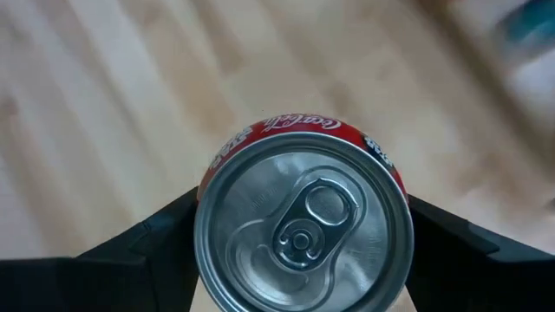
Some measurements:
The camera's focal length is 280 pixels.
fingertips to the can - 38 millimetres.
